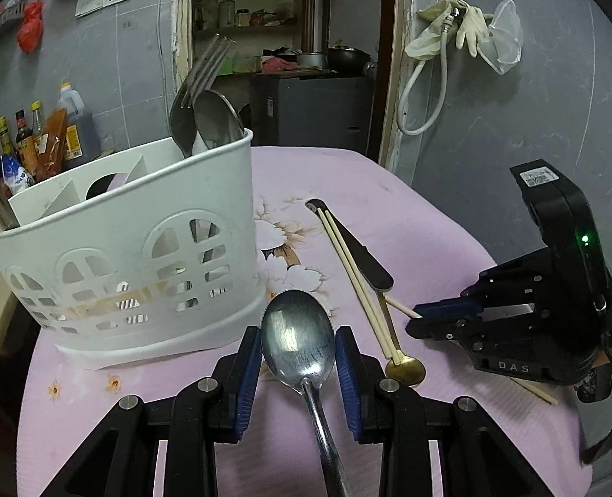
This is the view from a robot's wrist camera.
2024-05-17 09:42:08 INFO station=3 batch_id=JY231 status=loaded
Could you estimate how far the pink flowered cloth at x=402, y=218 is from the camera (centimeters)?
31
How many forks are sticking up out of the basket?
There is one fork sticking up out of the basket.
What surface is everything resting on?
The things are resting on a table with a pink, flower-patterned covering.
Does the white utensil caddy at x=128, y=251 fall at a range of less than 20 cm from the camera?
Yes
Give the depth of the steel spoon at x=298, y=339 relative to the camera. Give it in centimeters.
12
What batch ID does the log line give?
The batch ID in the log line is JY231.
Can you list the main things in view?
In view are a white utensil basket, spoons, a fork, chopsticks, a dark-handled utensil, black grippers, bottles, a hose and gloves.
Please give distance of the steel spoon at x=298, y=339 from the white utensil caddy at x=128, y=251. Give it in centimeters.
9
